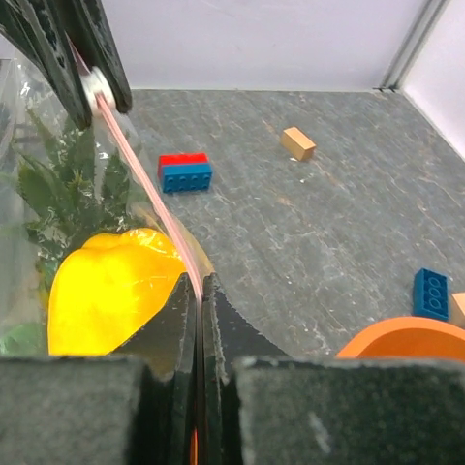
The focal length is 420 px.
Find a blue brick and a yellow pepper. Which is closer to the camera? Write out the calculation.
Blue brick: at (431, 291), depth ≈ 49.0 cm
Yellow pepper: at (117, 276), depth ≈ 17.3 cm
Depths: 17.3 < 49.0
Answer: yellow pepper
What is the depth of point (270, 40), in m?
0.767
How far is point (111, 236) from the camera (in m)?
0.187
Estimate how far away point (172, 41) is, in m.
0.727
